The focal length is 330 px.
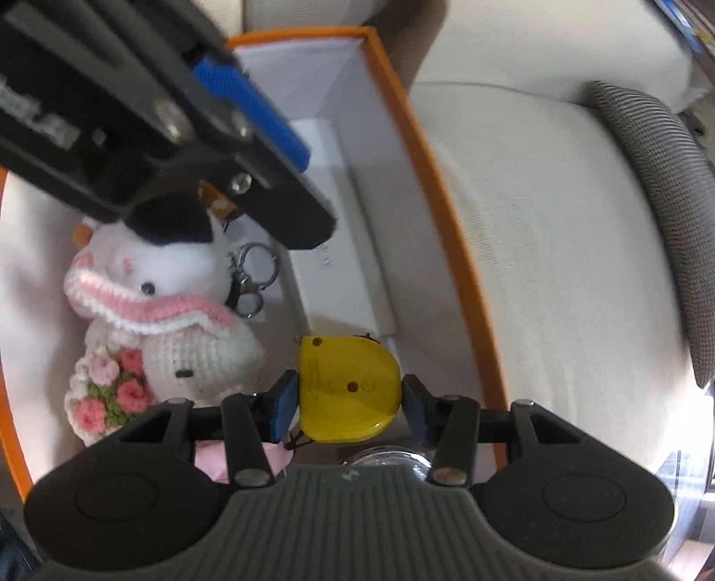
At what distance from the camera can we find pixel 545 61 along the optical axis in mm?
298

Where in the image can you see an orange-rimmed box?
[429, 148]

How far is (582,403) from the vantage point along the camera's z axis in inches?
10.16

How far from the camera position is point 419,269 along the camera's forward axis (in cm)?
16.0

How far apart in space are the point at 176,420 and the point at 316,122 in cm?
21.0

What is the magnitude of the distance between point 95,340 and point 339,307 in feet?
0.44

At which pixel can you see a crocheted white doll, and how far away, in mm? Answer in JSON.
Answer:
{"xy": [179, 313], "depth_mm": 123}

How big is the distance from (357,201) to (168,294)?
0.13 m

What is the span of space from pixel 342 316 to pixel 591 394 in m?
0.27

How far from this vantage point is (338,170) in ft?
0.67

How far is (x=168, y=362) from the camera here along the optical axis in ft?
0.41

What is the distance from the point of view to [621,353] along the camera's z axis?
279 mm

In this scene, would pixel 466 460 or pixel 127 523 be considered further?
pixel 466 460

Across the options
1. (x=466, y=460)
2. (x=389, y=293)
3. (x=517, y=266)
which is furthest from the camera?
(x=517, y=266)

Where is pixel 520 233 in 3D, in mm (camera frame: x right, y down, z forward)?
(162, -67, 277)

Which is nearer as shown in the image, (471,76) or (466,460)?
(466,460)

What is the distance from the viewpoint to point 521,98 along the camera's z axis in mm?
338

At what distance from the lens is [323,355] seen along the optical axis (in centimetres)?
12.7

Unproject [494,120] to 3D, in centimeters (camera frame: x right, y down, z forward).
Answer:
(16.7, -20.9, 30.9)

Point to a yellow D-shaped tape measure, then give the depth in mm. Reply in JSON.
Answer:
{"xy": [349, 389], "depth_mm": 123}
